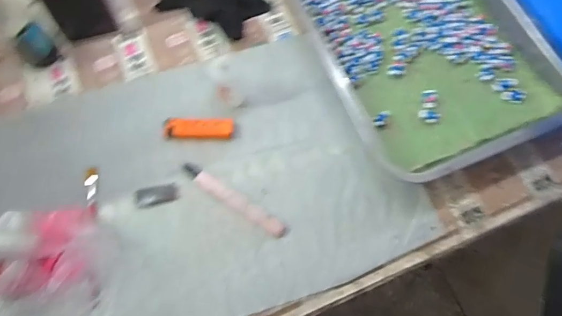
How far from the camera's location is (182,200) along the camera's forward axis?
0.46 metres

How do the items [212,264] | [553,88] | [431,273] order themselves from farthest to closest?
[431,273]
[553,88]
[212,264]

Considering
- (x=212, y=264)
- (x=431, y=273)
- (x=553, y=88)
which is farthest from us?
(x=431, y=273)

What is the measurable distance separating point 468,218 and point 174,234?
1.062 ft

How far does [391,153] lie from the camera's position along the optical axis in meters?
0.48

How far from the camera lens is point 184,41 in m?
0.54

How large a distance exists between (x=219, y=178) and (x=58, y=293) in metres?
0.19

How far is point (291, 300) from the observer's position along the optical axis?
0.42 m

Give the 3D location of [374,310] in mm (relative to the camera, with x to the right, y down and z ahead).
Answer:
(243, 396, 1081)

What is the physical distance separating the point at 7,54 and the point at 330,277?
0.48 meters

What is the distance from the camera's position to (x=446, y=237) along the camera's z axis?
1.496 ft

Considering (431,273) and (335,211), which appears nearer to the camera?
(335,211)

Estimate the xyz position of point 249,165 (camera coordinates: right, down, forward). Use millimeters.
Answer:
(-36, 8, 474)

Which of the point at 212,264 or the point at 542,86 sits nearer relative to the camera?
the point at 212,264

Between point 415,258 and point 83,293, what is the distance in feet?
1.12

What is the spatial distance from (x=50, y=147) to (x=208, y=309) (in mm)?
262

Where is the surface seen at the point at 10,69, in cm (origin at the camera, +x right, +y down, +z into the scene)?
(-34.2, -11.2, 51.5)

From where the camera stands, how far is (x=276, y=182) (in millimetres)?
468

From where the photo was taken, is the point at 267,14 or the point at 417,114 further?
the point at 267,14

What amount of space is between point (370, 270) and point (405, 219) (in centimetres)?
6.9

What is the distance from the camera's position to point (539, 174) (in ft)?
1.56

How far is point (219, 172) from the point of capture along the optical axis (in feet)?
1.53

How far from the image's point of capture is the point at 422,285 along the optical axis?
1098 mm
